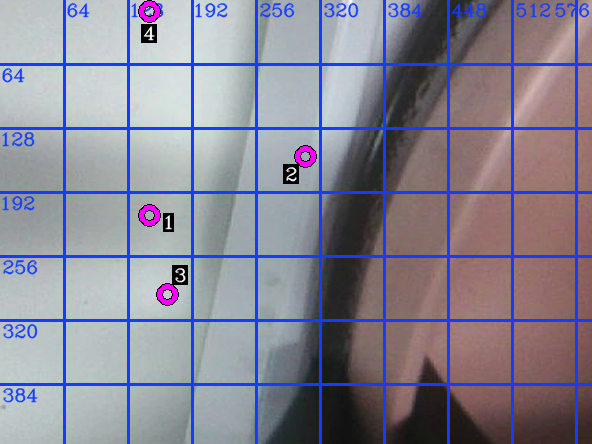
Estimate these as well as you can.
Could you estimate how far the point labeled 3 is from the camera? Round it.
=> 0.17 m
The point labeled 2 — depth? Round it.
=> 0.13 m
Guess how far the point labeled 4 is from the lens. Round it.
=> 0.16 m
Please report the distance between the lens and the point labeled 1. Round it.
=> 0.17 m
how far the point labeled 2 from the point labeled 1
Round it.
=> 0.05 m
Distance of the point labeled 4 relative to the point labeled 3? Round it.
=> 0.07 m
